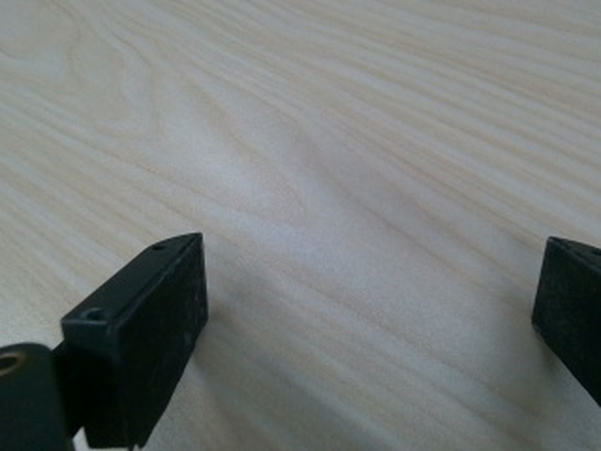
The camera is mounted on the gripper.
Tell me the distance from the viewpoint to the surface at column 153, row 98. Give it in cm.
Roughly 14.2cm from the viewpoint.
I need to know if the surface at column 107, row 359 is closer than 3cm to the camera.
no
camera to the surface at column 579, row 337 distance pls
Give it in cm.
7.3cm, roughly.
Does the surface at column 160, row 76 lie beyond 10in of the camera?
no
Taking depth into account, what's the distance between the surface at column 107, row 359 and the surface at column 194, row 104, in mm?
Close to 104mm.
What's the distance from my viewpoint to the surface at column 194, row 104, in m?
That's 0.140m.
